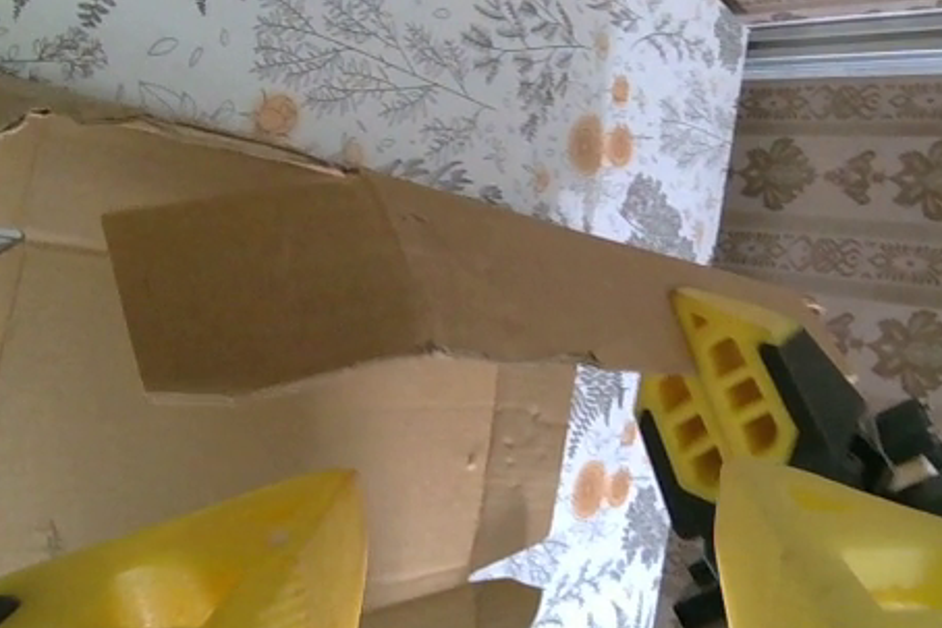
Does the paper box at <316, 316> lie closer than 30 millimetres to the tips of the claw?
no

